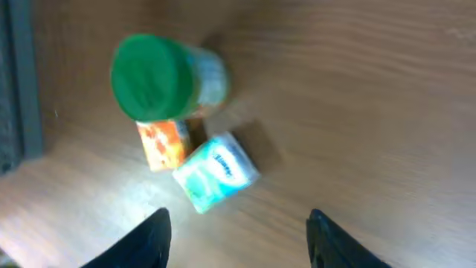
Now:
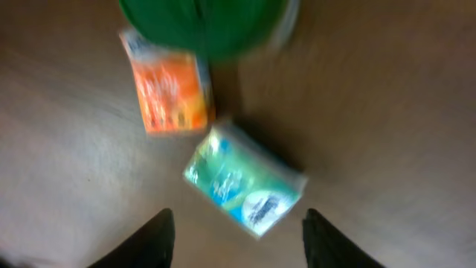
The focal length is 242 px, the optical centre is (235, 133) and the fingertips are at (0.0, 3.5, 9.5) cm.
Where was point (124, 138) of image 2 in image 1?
[143, 177]
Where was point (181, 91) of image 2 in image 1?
[168, 141]
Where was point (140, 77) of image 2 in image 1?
[144, 136]
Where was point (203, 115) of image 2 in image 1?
[181, 155]
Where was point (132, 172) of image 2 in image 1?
[150, 201]
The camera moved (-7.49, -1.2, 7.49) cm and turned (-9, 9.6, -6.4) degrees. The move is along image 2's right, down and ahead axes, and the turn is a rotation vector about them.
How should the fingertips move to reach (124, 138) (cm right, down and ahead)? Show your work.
In image 1: (143, 177)
Lens distortion: small
Corrected for the turn = (143, 177) rotated by (9, -9.6, 6.4) degrees = (92, 127)
Parallax in x = 92 - 124 = -32 px
Pixels from centre = 92 - 235 = -143 px
Depth = (focal length × move right - pixels from centre × move ahead) / parallax = (242 × (-7.49) - (-143) × 7.49) / (-32) = (-1812.58 - (-1071.07)) / (-32) = -741.51 / (-32) = 23.2 cm
Right of the camera = (x - centre x) × depth / focal length = (124 - 235) × 23.2 / 242 = -10.6 cm
Down from the camera = (y - centre y) × depth / focal length = (138 - 133) × 23.2 / 242 = 0.5 cm
Offset = (right, down, depth) - fingertips = (-10.6, 0.5, 23.2) - (0.0, 3.5, 9.5) = (-10.6, -3.0, 13.7) cm
If I closed now, would that point be between the fingertips? no
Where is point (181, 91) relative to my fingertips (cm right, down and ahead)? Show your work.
In image 1: (168, 141)
Lens distortion: small
Corrected for the turn = (168, 141) rotated by (9, -9.6, 6.4) degrees = (123, 92)
Parallax in x = 123 - 181 = -58 px
Pixels from centre = 123 - 235 = -112 px
Depth = (focal length × move right - pixels from centre × move ahead) / parallax = (242 × (-7.49) - (-112) × 7.49) / (-58) = (-1812.58 - (-838.88)) / (-58) = -973.7 / (-58) = 16.8 cm
Right of the camera = (x - centre x) × depth / focal length = (181 - 235) × 16.8 / 242 = -3.7 cm
Down from the camera = (y - centre y) × depth / focal length = (91 - 133) × 16.8 / 242 = -2.9 cm
Offset = (right, down, depth) - fingertips = (-3.7, -2.9, 16.8) - (0.0, 3.5, 9.5) = (-3.7, -6.4, 7.3) cm
If I closed now, would that point be between the fingertips? no
